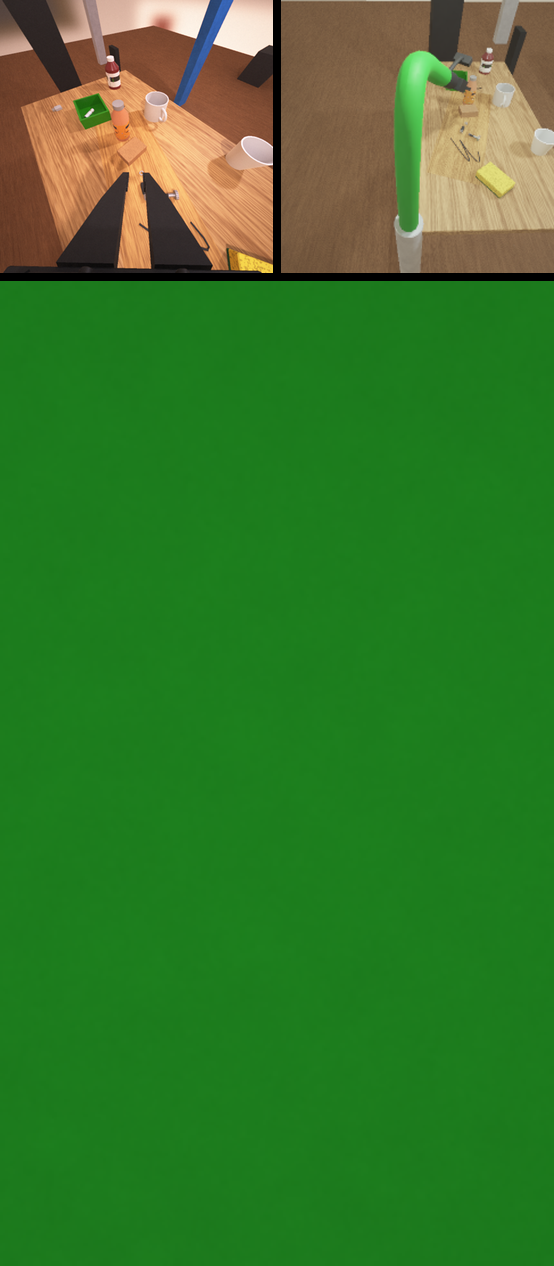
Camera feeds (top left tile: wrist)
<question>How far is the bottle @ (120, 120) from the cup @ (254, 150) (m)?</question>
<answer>0.409 m</answer>
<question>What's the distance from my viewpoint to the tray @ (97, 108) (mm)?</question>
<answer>484 mm</answer>
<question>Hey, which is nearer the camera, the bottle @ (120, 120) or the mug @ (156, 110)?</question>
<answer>the bottle</answer>
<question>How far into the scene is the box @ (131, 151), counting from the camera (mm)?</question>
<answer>335 mm</answer>
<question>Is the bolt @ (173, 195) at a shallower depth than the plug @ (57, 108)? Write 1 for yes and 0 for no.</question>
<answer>1</answer>
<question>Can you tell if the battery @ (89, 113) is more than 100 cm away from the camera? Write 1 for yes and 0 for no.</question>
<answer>0</answer>
